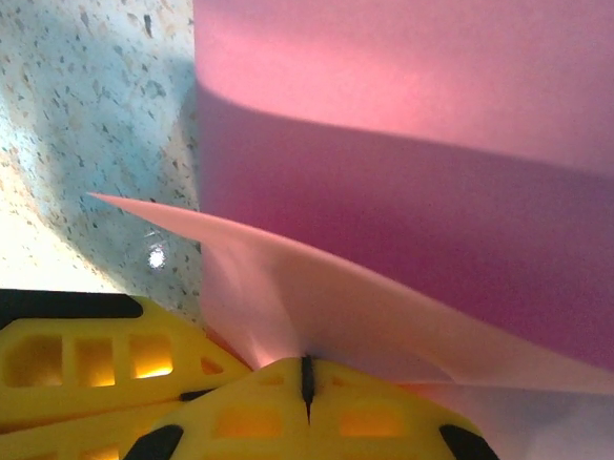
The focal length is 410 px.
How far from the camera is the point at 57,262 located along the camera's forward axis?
15.7cm

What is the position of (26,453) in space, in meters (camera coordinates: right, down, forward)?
(-0.048, 0.039, 0.070)

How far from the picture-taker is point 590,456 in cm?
6.3

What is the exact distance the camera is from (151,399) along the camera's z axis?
0.087 metres

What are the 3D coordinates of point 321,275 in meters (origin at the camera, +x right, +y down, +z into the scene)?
(0.003, 0.009, 0.078)

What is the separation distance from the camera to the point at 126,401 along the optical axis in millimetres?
84

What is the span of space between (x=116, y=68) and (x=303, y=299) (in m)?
0.063

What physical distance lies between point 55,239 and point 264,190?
110 millimetres

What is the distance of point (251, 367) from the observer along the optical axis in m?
0.105

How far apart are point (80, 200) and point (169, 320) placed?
0.051 metres

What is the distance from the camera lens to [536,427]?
66 mm

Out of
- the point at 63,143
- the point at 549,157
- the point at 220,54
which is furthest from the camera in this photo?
the point at 63,143

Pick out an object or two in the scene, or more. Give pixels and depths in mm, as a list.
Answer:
- paper (407, 129): 57 mm

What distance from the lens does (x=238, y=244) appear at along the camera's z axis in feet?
0.287

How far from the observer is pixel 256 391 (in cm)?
7.4

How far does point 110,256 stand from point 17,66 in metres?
0.058

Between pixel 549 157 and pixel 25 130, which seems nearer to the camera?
pixel 549 157
